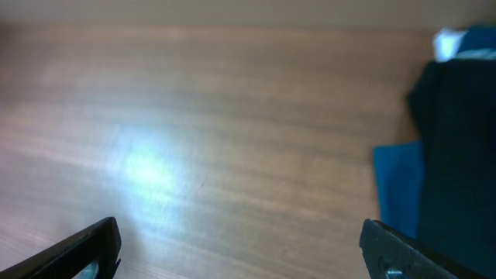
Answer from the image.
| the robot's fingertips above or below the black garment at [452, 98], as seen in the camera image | below |
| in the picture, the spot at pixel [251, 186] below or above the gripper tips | above |
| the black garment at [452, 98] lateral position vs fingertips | 31 centimeters to the right |
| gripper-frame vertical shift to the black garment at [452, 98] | 3 centimeters down |
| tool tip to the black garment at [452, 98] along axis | 30 centimeters |
